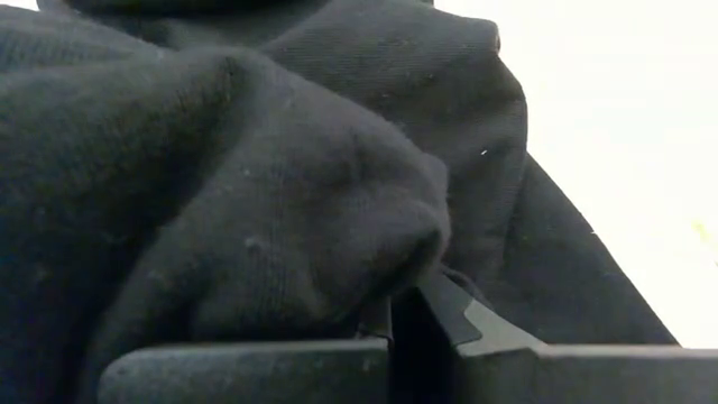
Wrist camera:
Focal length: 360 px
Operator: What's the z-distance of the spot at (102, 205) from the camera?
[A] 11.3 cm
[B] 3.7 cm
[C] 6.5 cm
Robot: [C] 6.5 cm
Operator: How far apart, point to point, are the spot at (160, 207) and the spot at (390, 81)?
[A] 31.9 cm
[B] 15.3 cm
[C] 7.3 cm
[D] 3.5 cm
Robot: [C] 7.3 cm
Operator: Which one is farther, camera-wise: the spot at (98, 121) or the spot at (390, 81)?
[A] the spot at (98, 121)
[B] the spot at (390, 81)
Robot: [B] the spot at (390, 81)
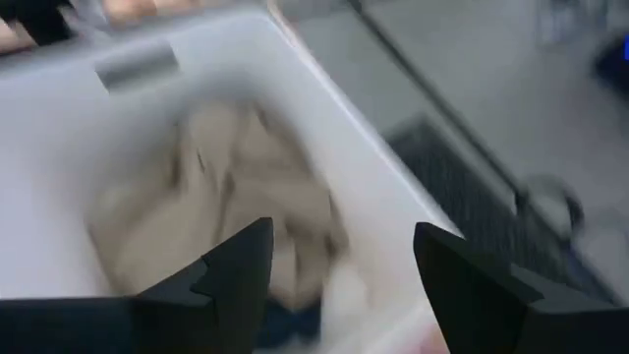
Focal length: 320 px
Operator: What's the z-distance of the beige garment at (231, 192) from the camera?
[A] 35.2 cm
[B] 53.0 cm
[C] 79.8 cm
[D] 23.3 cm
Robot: [A] 35.2 cm
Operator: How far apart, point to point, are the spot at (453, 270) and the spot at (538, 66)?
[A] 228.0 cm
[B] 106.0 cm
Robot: [A] 228.0 cm
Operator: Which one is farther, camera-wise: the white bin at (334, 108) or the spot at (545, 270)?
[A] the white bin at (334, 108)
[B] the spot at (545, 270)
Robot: [B] the spot at (545, 270)
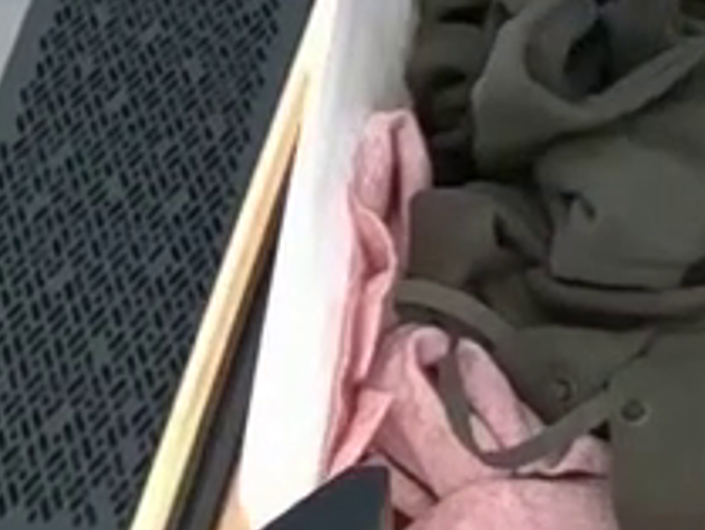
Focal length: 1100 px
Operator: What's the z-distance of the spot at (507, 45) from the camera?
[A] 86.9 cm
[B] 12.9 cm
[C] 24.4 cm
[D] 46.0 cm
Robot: [D] 46.0 cm
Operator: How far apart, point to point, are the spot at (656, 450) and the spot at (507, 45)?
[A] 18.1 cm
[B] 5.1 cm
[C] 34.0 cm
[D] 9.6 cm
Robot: [A] 18.1 cm
